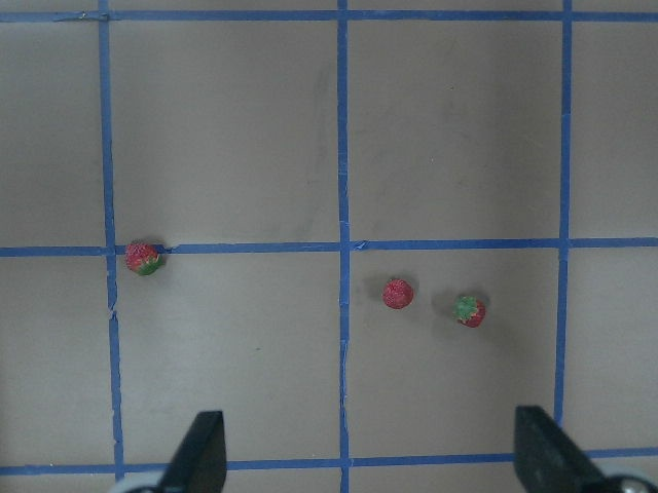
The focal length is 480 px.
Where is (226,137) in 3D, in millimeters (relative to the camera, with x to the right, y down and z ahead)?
(-107, -115, 491)

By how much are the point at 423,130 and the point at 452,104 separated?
4.1 cm

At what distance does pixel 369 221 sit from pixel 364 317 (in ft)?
0.339

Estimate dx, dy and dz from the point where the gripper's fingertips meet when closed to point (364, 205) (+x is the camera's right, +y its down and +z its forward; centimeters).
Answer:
(2.4, -10.2, 34.2)

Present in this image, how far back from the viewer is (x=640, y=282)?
1.699 ft

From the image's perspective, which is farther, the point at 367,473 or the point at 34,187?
the point at 367,473

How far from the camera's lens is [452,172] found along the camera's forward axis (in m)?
0.503

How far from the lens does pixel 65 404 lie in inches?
19.87

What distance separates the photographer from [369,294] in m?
0.509

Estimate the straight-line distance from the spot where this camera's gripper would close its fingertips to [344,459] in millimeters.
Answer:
400

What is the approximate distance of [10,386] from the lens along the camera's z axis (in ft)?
1.644

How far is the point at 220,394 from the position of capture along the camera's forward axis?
20.11 inches

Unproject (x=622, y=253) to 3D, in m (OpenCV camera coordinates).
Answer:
(0.316, 0.005, 0.515)

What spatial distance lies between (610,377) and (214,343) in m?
0.434

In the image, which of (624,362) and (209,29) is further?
(624,362)

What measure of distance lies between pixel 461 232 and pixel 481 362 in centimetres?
14.3

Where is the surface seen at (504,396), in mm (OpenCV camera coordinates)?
(190, 163, 522)

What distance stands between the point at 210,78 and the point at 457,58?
255 mm

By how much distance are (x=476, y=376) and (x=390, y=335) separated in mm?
106

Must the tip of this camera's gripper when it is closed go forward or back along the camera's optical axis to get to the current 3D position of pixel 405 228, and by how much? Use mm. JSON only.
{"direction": "forward", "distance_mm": 345}

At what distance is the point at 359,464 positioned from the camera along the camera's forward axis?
20.55 inches

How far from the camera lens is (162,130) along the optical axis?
48.9 cm

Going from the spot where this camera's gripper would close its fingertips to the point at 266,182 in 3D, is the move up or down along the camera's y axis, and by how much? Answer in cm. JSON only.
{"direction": "up", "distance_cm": 12.6}

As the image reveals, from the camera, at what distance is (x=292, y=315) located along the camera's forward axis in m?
0.508
